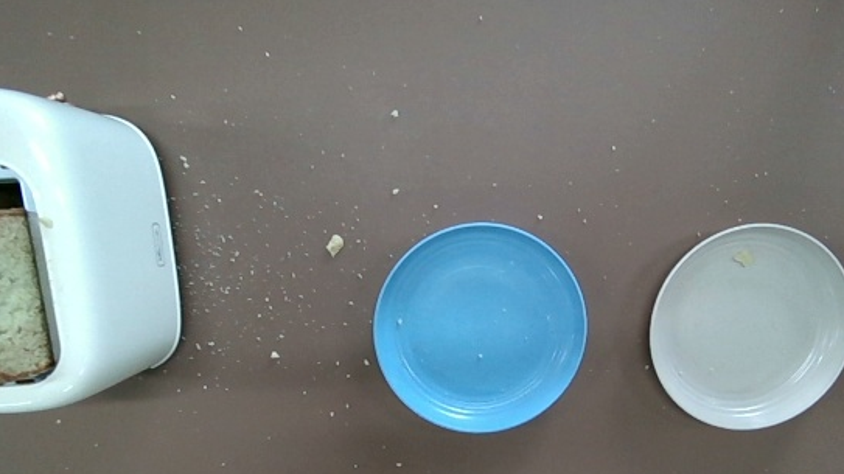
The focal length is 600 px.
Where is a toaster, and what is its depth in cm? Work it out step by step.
Location: (80, 168)
Endpoints: (59, 103), (59, 406)
Span in the image = 406 - 103 = 303 px
Actual span ~ 21.3 cm
Distance from the camera = focal length * actual span / span in the image = 600 * 21.3 / 303 = 42.2 cm
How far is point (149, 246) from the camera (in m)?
0.506
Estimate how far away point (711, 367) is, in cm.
58.3
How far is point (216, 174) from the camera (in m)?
0.552
